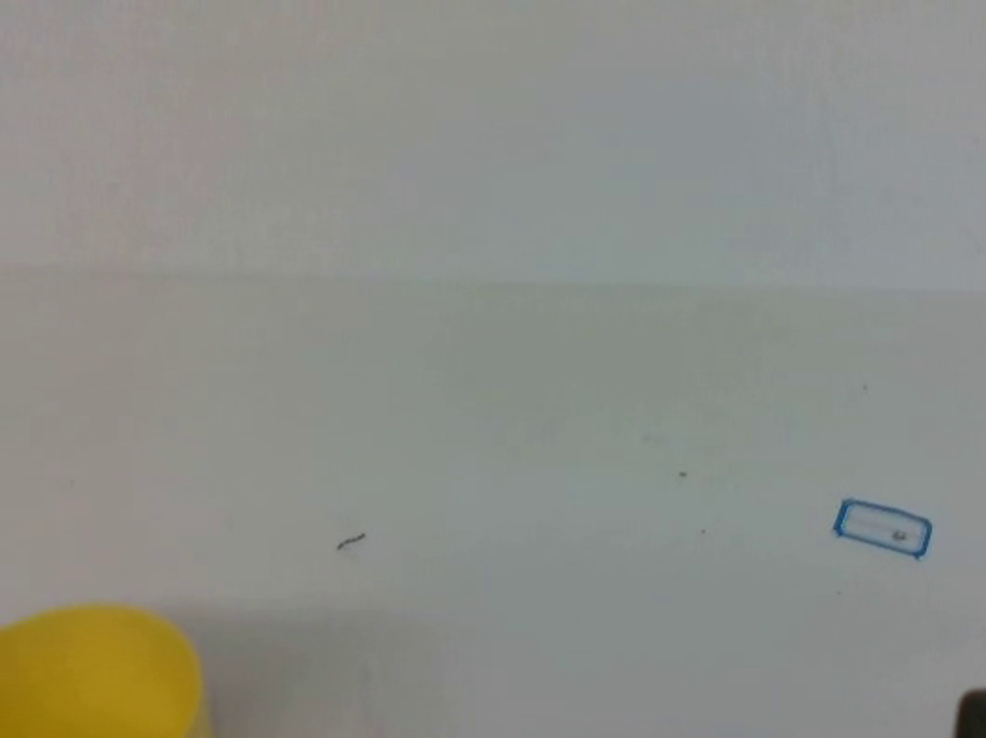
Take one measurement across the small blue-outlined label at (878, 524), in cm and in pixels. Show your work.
Actual size ≈ 4.0 cm
Edge pixels: (837, 513), (930, 540)
Apparent size = √((930 − 837)² + (540 − 513)²) = 97 px
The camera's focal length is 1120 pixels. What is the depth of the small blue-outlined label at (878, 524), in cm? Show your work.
Depth = focal length × actual size / apparent size = 1120 × 4.0 / 97 = 46.2 cm
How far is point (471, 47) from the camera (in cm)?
53.1
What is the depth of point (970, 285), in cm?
61.9
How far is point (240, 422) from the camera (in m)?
0.52
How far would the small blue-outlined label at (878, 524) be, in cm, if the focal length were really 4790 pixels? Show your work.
Depth = focal length × actual size / apparent size = 4790 × 4.0 / 97 = 197.5 cm
